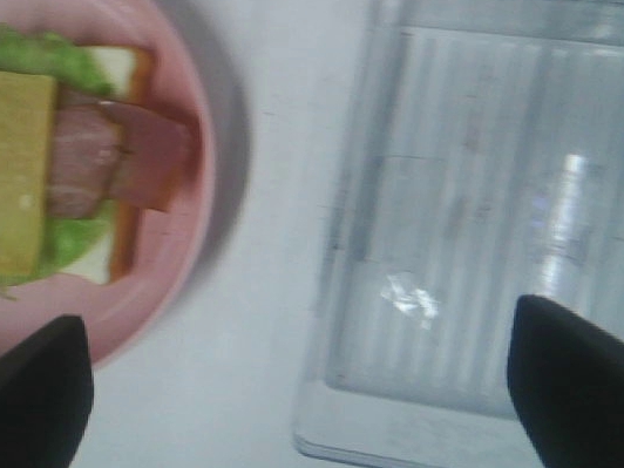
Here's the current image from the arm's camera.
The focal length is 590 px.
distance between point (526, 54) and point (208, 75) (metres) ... 0.143
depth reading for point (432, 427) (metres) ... 0.288
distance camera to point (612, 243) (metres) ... 0.267
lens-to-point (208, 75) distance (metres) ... 0.272
